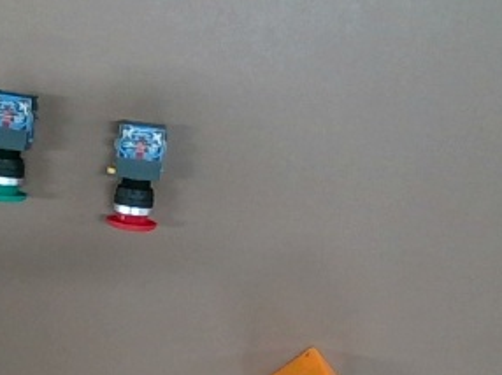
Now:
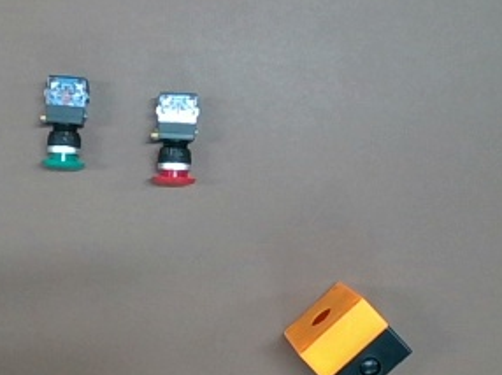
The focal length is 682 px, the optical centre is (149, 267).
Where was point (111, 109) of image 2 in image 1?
[63, 130]
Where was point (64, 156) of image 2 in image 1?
[1, 188]
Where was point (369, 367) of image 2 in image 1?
out of view
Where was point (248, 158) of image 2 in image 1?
[221, 201]
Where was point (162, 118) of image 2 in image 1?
[121, 153]
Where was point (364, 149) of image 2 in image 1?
[359, 202]
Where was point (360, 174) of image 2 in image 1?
[352, 230]
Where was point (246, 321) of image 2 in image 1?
out of view
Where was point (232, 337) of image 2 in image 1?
out of view
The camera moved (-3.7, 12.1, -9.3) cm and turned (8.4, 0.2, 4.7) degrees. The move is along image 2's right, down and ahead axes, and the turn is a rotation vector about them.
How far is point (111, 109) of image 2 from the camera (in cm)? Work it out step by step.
Same point in image 1: (63, 130)
Lens distortion: small
Without the rotation = (63, 130) rotated by (-8.4, -0.2, -4.7) degrees = (55, 239)
Disparity in y = 239 - 109 = 130 px
Pixels from centre = 239 - 267 = -28 px
Depth = (focal length * move down - pixels from centre * move ahead) / disparity = (682 * 12.1 - (-28) * (-9.3)) / 130 = (8252.2 - 260.4) / 130 = 7991.8 / 130 = 61.5 cm
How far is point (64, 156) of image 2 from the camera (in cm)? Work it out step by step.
Same point in image 1: (1, 188)
Lens distortion: small
Without the rotation = (1, 188) rotated by (-8.4, -0.2, -4.7) degrees = (-3, 301)
Disparity in y = 301 - 156 = 145 px
Pixels from centre = 301 - 267 = 34 px
Depth = (focal length * move down - pixels from centre * move ahead) / disparity = (682 * 12.1 - 34 * (-9.3)) / 145 = (8252.2 - (-316.2)) / 145 = 8568.4 / 145 = 59.1 cm
